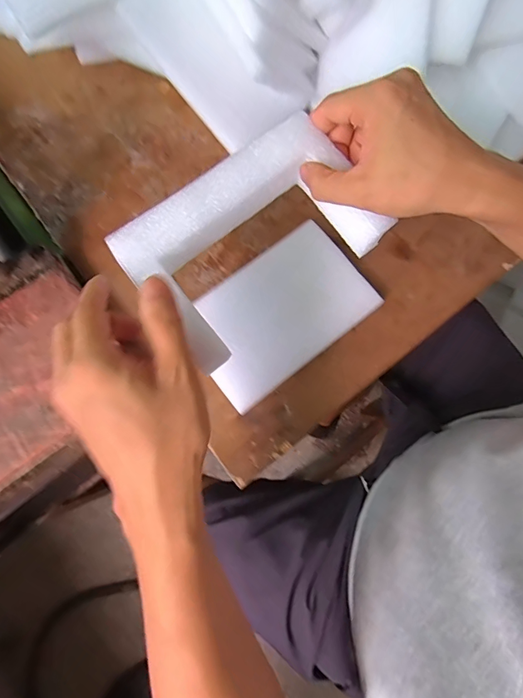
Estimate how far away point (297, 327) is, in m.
0.393
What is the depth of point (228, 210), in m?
0.286
